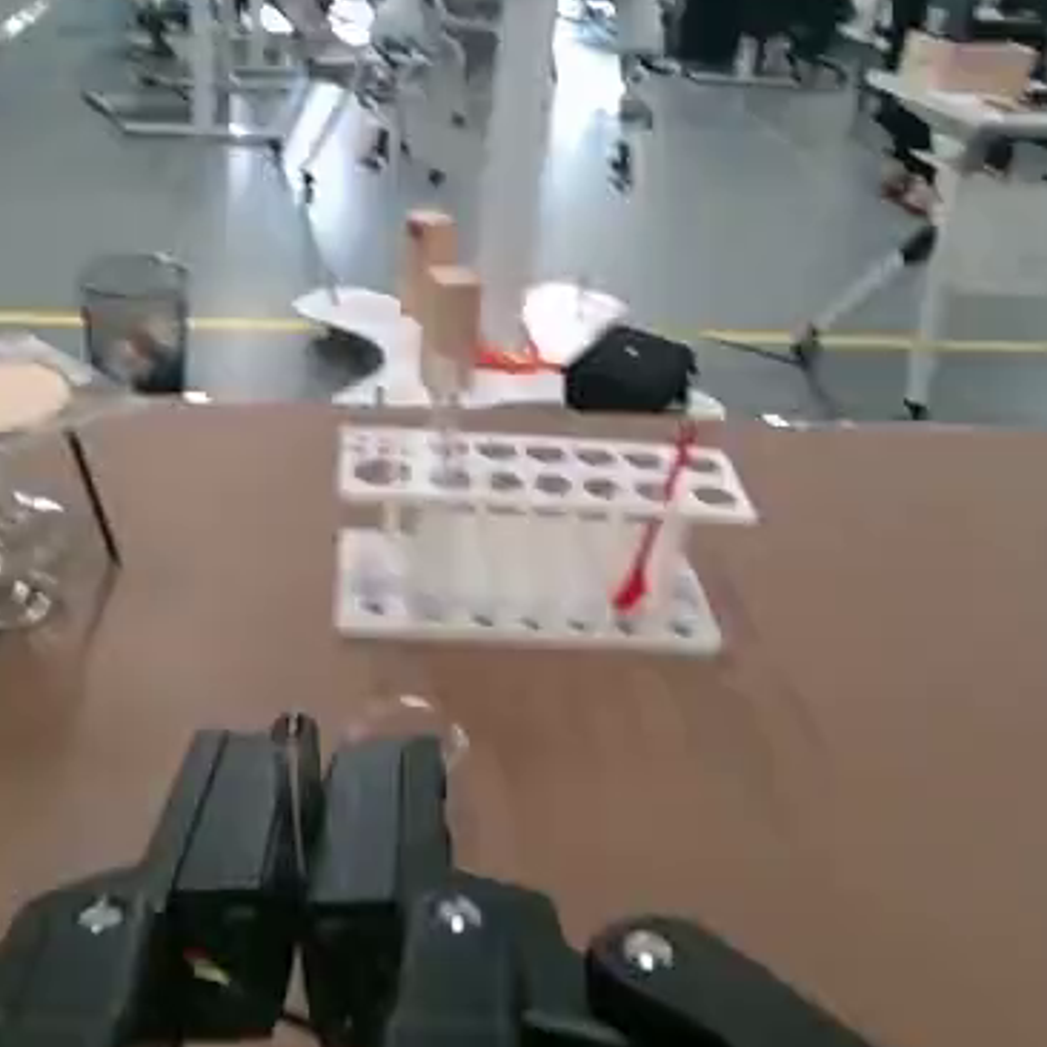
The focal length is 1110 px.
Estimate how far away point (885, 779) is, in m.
0.553
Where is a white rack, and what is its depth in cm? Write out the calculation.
Pixel: (502, 544)
Endpoints: (540, 644), (550, 438)
Apparent size = sqrt((550 - 540)^2 + (644 - 438)^2) = 206 px
Actual size: about 11.8 cm
Depth = focal length * actual size / apparent size = 1110 * 11.8 / 206 = 63.6 cm
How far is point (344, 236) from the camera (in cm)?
361.5
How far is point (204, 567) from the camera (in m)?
0.676
